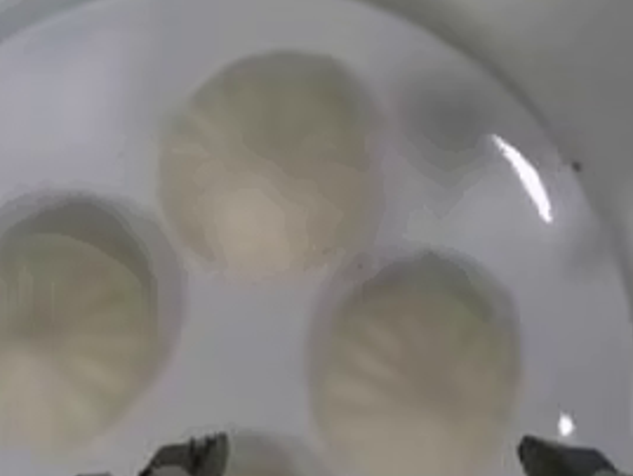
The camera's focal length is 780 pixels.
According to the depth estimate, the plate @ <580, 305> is 12 inches from the camera.
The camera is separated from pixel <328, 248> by 12 inches.
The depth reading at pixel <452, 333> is 13 inches.
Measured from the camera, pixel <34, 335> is 10 inches away.
